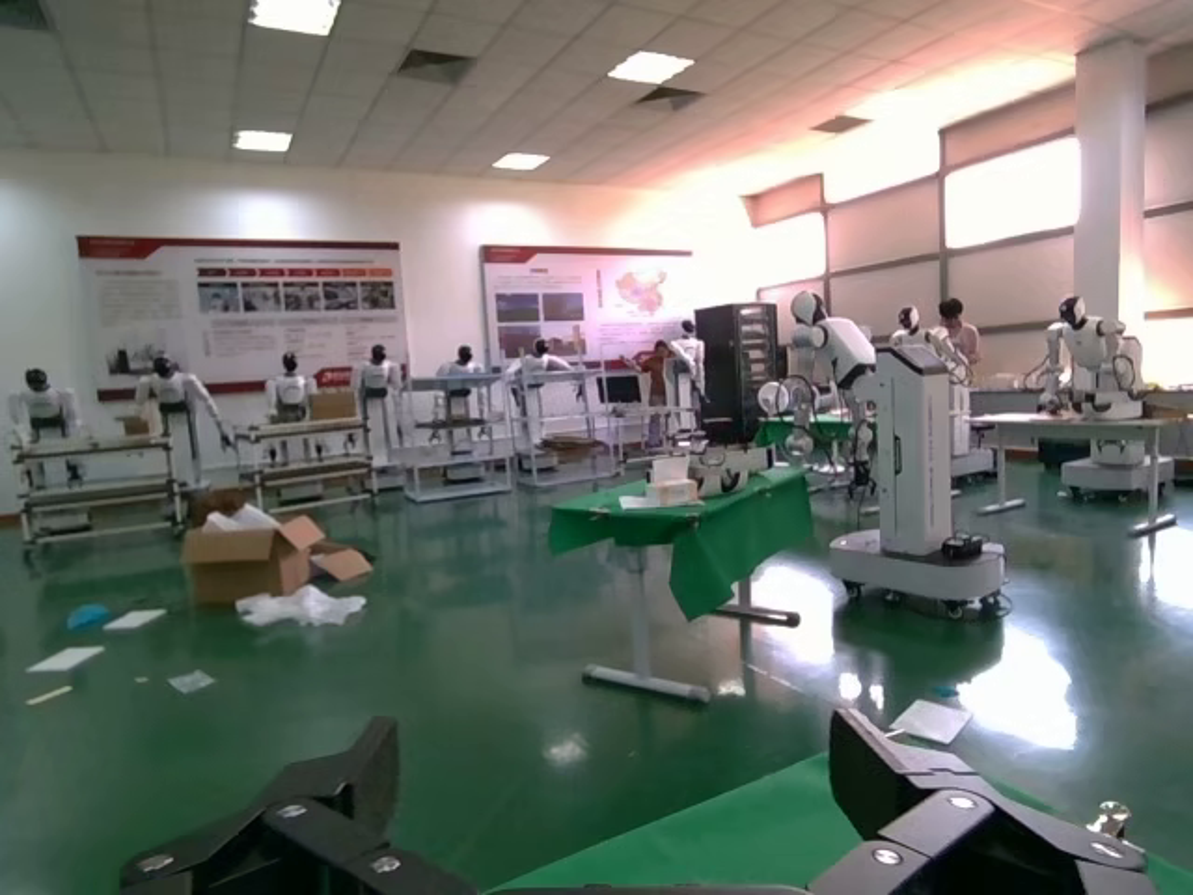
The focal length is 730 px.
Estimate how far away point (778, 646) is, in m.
3.036
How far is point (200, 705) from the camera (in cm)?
282.5
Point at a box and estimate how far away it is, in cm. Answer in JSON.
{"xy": [233, 567], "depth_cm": 405.0}
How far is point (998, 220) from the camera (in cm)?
776.1
